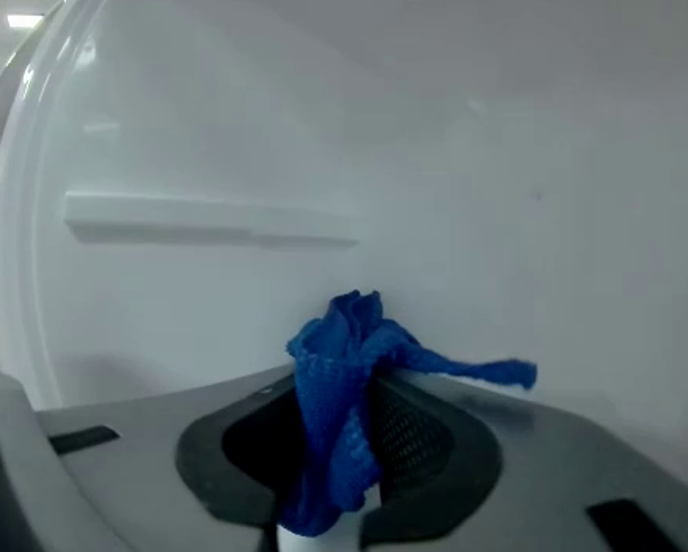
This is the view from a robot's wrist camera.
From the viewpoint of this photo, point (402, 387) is 8.0 cm away.
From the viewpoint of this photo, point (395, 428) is 7.9 cm away.
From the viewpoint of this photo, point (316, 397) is 8.5 cm away.
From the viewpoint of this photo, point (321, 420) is 8.5 cm away.
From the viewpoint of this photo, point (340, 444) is 8.7 cm away.
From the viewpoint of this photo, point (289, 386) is 8.4 cm away.
